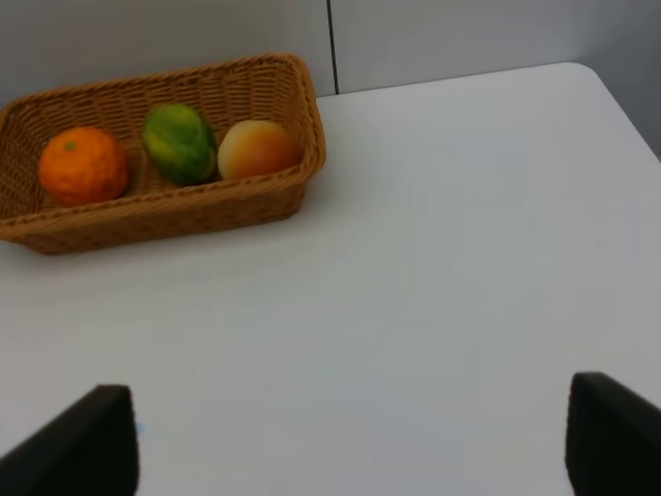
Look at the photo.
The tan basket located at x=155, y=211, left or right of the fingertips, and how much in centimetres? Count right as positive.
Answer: -14.1
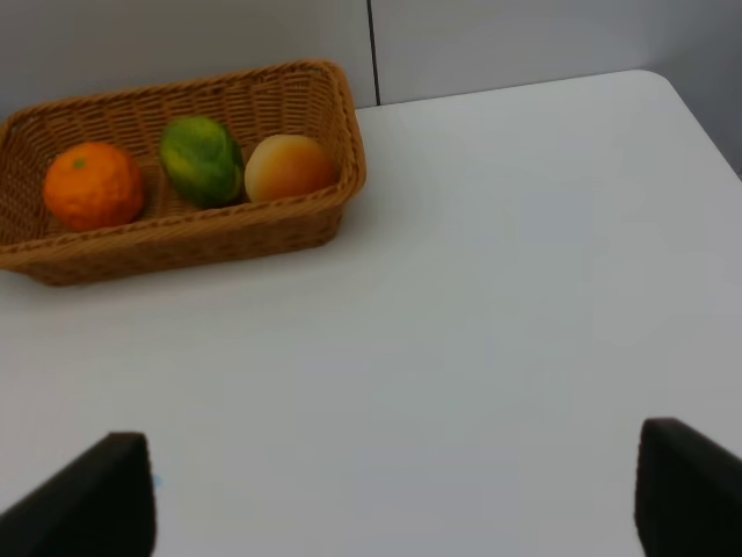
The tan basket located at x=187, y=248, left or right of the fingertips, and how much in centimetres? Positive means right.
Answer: -14.1
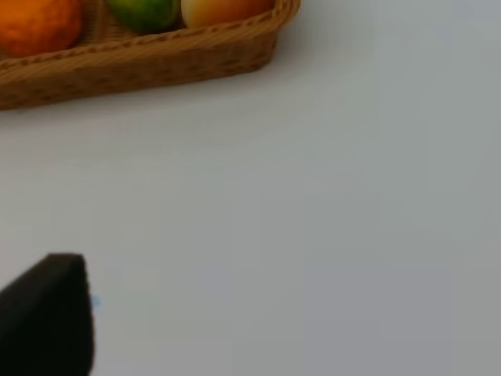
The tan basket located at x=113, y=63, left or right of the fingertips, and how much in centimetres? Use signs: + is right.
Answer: -14.1
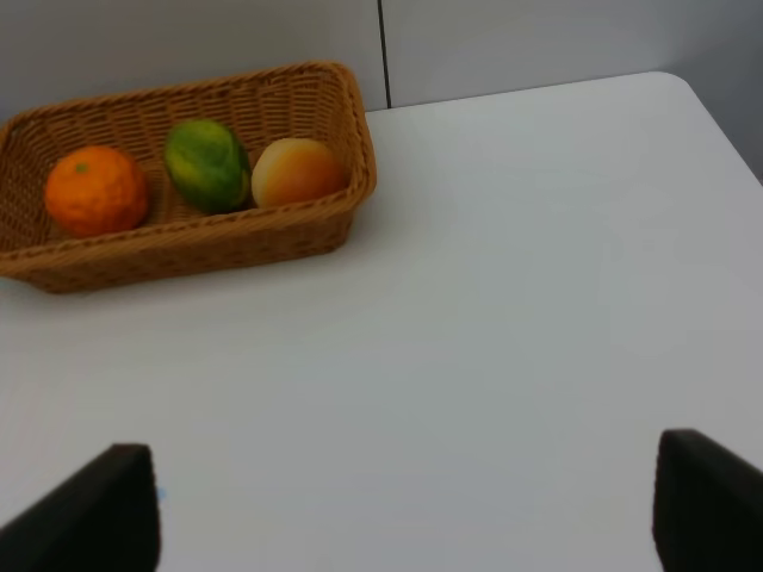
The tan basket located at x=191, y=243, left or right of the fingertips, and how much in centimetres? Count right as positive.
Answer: -13.3
